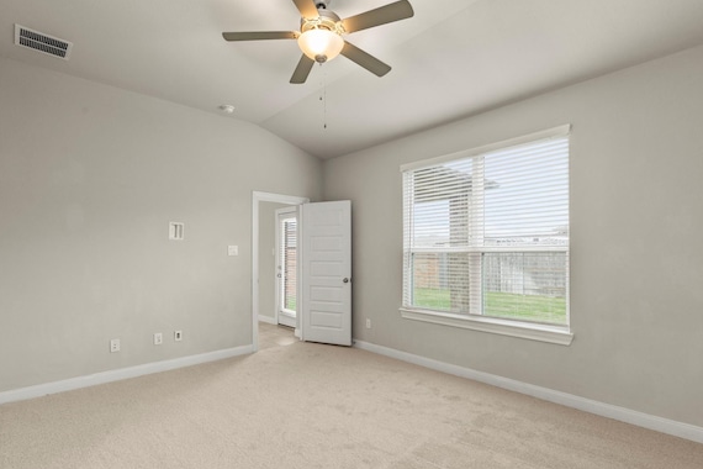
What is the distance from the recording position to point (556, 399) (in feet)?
10.9

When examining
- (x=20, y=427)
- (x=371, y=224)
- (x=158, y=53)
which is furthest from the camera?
(x=371, y=224)

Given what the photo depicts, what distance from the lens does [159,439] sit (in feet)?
8.35

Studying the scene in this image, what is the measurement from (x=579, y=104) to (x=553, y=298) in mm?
1679

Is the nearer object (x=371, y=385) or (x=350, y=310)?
(x=371, y=385)

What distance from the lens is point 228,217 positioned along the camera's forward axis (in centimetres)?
470

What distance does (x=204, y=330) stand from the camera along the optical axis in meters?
4.43

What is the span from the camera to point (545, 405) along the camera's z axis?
10.7 ft

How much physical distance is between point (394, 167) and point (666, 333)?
10.2 ft

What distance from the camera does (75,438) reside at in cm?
254

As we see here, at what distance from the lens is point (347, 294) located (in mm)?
5211

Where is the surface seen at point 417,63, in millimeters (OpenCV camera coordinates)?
(566, -1484, 3348)

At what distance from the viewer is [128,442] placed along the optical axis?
8.21 feet

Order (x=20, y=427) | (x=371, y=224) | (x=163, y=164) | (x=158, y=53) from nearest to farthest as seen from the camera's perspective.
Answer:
(x=20, y=427)
(x=158, y=53)
(x=163, y=164)
(x=371, y=224)

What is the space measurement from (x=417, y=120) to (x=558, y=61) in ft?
4.91

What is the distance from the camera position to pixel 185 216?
432 cm

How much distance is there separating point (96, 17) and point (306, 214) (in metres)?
3.30

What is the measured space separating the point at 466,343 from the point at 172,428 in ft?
9.32

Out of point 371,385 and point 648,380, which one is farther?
point 371,385

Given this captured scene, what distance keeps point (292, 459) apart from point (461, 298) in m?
2.50

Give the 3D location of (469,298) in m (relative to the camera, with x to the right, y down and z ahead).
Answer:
(1.24, 0.68, 4.05)

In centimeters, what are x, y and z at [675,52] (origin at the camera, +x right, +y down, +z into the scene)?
(232, -131, 284)

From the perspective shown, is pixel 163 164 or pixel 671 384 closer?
pixel 671 384
